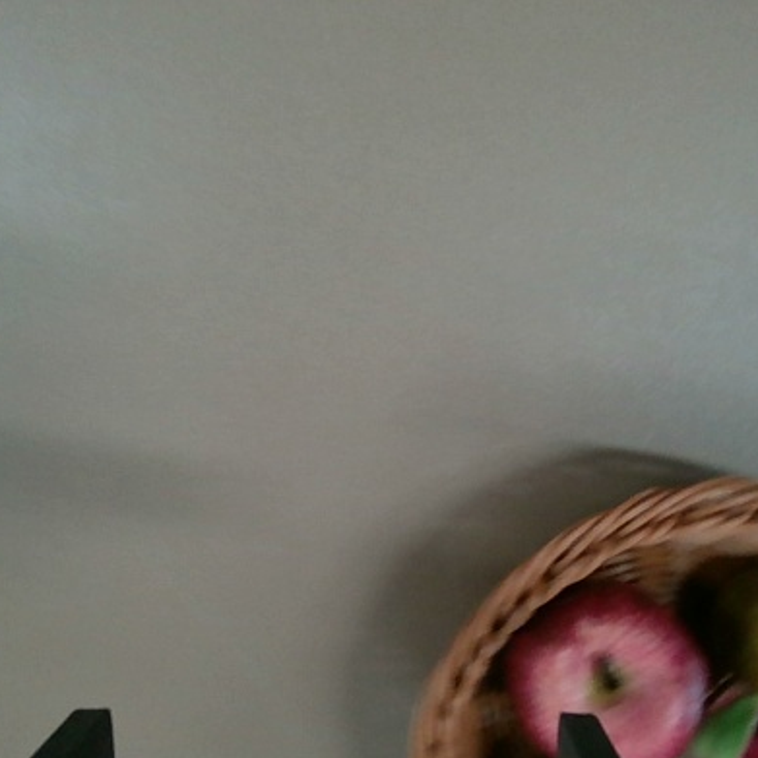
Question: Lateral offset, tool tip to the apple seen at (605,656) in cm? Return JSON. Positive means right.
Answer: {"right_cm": 9.1}

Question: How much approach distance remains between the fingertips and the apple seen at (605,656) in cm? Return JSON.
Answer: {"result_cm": 10.6}

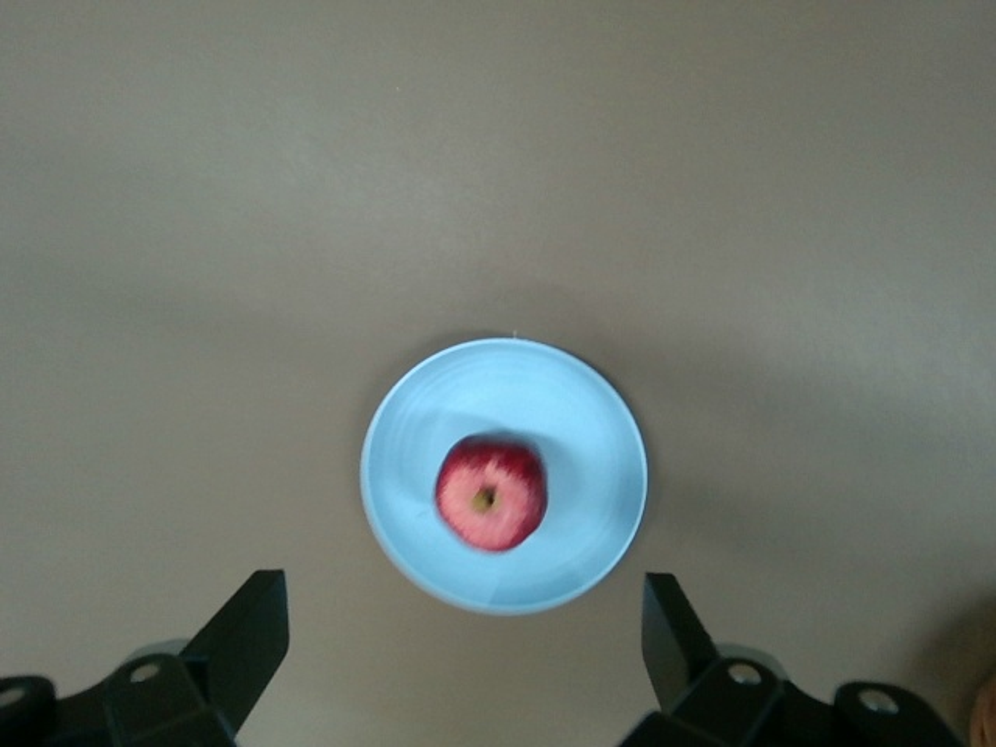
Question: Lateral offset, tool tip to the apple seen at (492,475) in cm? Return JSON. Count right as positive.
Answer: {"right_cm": 0.4}

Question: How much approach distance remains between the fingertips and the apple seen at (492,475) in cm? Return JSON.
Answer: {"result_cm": 19.1}

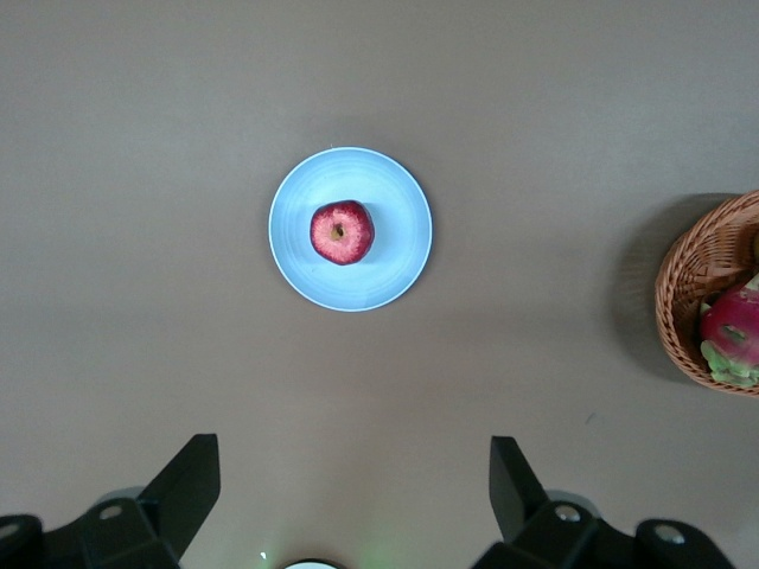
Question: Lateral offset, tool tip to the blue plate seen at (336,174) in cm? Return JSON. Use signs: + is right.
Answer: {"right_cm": -4.8}

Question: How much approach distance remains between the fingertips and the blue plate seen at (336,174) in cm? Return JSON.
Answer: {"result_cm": 41.2}

